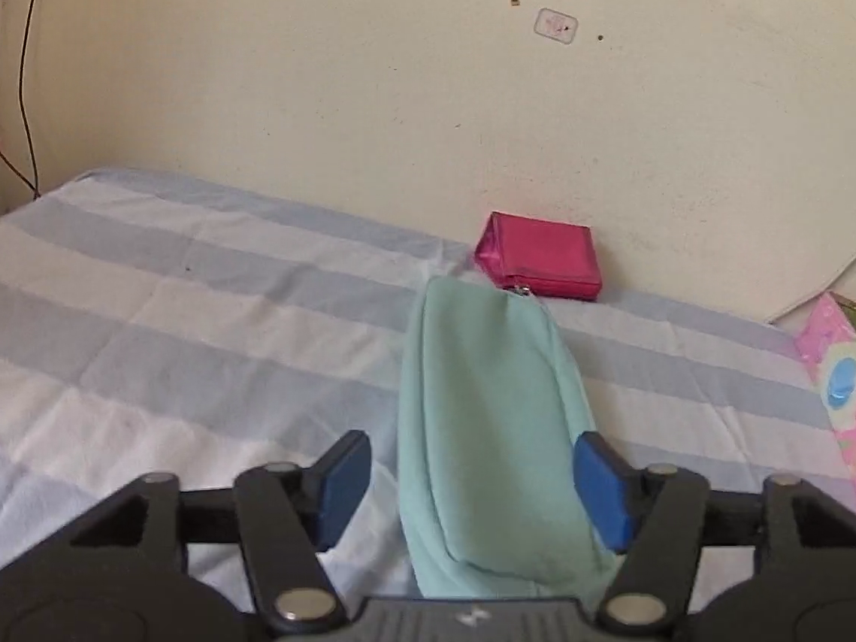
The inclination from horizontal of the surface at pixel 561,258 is 26 degrees.
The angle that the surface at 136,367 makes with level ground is 0 degrees.
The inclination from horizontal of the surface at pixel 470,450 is 10 degrees.
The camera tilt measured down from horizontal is 32 degrees.
